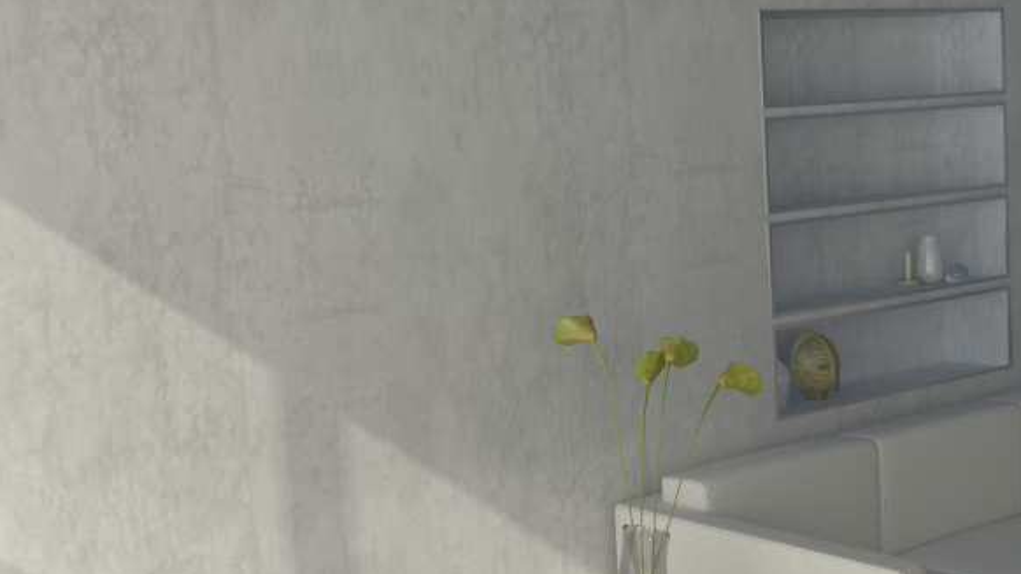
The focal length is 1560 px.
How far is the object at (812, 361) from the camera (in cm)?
401.0
